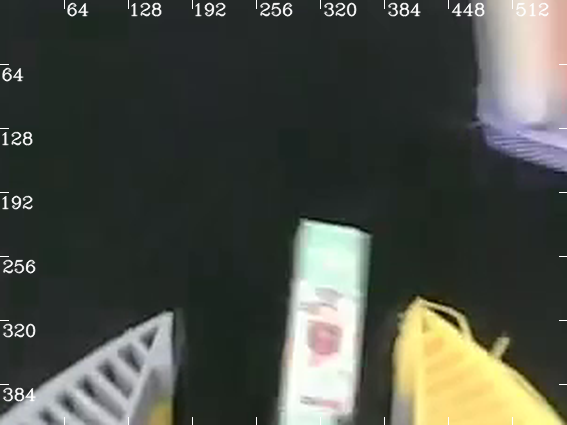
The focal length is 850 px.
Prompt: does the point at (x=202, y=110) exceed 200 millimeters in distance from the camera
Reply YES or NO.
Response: YES

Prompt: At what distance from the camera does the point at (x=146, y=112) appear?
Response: around 259 millimeters

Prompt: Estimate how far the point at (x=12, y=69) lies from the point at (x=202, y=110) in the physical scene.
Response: around 61 millimeters

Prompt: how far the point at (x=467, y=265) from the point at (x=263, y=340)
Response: around 67 millimeters

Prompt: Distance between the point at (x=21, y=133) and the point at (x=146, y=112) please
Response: around 38 millimeters

